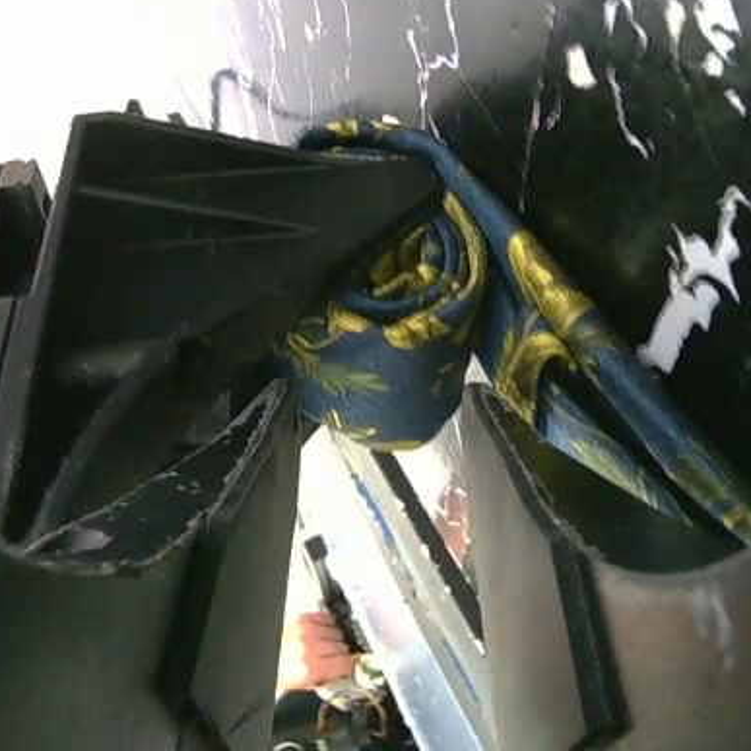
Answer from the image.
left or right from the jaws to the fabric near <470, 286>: right
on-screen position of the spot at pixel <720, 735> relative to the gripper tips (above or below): below
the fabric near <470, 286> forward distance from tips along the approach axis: 0.02 m
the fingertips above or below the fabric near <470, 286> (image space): below
